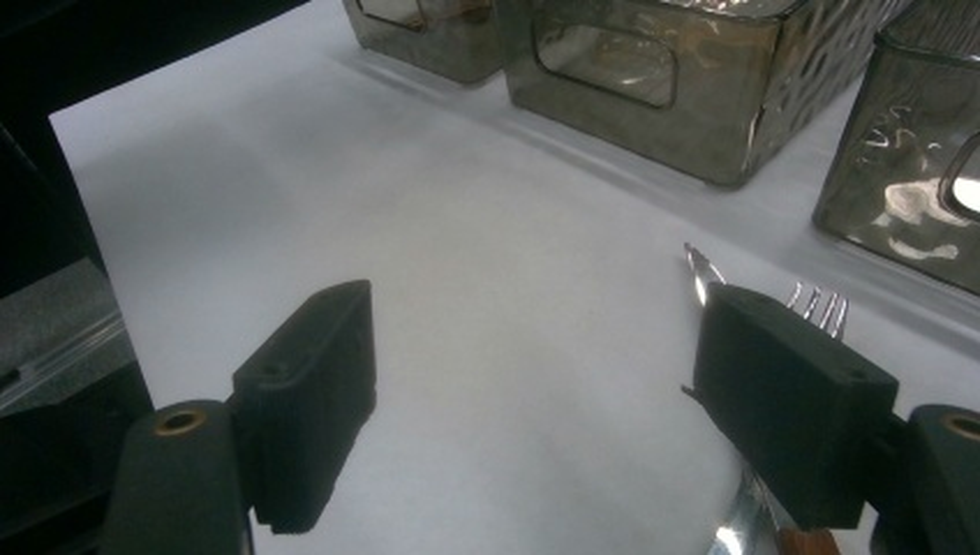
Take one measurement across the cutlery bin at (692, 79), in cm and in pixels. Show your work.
True size ≈ 16.4 cm
Edge pixels: (511, 93), (835, 93)
Apparent size = 835 − 511 = 324 px
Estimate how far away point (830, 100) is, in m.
0.247
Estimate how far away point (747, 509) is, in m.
0.142
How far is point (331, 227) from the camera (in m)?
0.262
